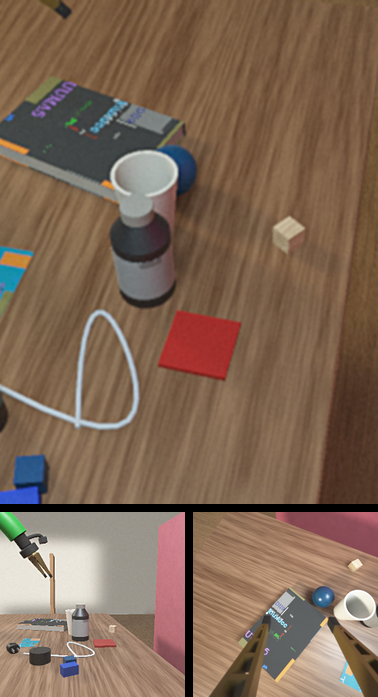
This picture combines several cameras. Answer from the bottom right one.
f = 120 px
What's the distance to the ball near (323,596) from the camera position?
about 29.3cm
What's the distance to the cube near (355,565) from the camera position?
about 34.8cm
What's the distance to the spot at (319,595) from the camera position?
about 29.7cm
What's the distance to the book near (287,632) from the camera position?
about 30.7cm
What's the distance to the cup near (355,606) from the camera position?
about 31.1cm
